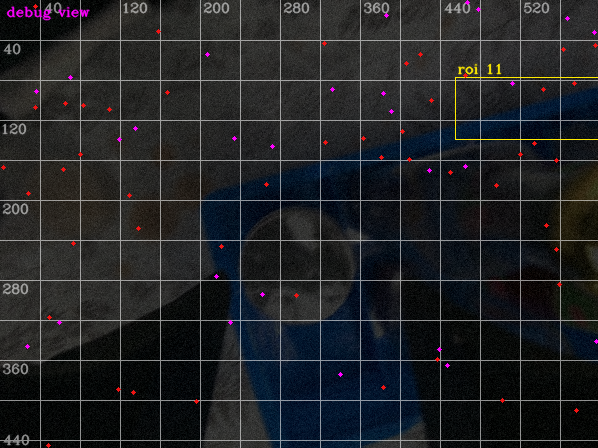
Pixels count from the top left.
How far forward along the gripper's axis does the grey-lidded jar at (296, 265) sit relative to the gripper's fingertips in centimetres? 3.0cm
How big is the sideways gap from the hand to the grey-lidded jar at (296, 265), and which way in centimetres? 1.0cm to the left
